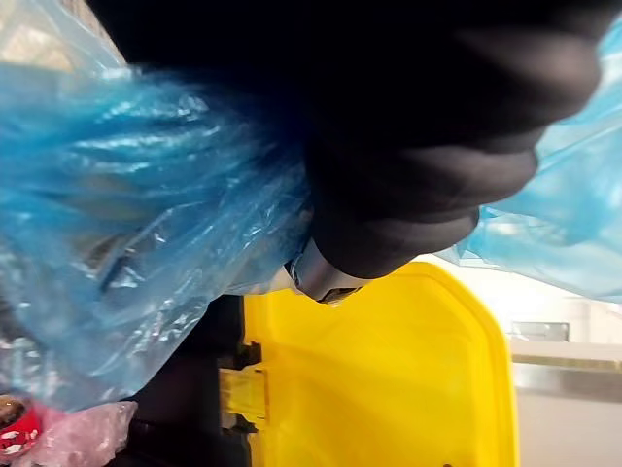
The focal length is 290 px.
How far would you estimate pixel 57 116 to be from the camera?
0.301 feet

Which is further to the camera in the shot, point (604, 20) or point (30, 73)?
point (30, 73)

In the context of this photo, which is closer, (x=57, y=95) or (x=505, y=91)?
(x=505, y=91)

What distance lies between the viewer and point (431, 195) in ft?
0.220

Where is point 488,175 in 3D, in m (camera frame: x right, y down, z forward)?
(0.037, -0.015, 0.063)

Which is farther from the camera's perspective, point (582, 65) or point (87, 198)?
point (87, 198)

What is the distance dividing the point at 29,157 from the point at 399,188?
0.385ft

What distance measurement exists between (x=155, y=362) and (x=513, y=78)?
0.153 meters

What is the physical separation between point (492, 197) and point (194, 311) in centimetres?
11.0

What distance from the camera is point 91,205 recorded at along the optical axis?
10.3 cm

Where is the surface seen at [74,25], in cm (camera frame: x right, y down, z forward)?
(-9.9, -8.8, 11.7)

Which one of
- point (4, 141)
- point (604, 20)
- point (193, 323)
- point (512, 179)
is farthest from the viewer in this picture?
point (193, 323)

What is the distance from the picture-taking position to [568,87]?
50 millimetres

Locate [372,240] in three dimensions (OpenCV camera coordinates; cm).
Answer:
(1.6, -0.1, 8.5)

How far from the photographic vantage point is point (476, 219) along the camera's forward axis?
0.085 meters

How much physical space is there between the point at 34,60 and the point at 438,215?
15.7 cm

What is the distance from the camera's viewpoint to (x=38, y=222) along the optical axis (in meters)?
0.104

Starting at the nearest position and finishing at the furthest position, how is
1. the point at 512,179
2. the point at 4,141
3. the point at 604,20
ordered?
1. the point at 604,20
2. the point at 512,179
3. the point at 4,141

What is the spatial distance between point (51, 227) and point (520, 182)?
0.148 m

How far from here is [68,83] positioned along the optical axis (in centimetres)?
8.8

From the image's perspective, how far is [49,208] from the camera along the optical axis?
0.336ft

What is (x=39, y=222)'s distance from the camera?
4.09 inches
